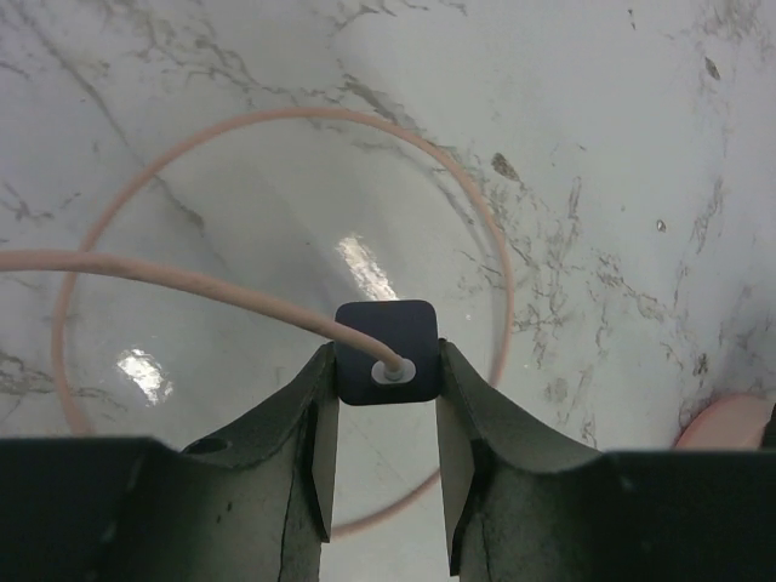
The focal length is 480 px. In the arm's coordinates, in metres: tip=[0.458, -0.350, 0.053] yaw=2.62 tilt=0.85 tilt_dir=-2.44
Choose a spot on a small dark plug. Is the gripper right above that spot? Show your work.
Small dark plug: at (386, 347)
Where the gripper would land: (389, 352)
Offset right in the image ≈ -0.010 m
Offset up in the image ≈ 0.008 m
Image right, in the arm's axes = (cos(yaw), sin(yaw)) = (cos(2.62), sin(2.62)) = (-0.867, 0.498)
Image up, in the arm's axes = (-sin(yaw), cos(yaw)) = (-0.498, -0.867)
Move = offset right * image right + offset up * image up = -0.010 * (-0.867, 0.498) + 0.008 * (-0.498, -0.867) = (0.005, -0.012) m
Goal = tip + move = (0.458, -0.350) + (0.005, -0.012) = (0.463, -0.362) m
Length of the move = sqrt(0.005^2 + (-0.012)^2) = 0.013 m
Lined up (within 0.02 m)? 0.013 < 0.02, so yes
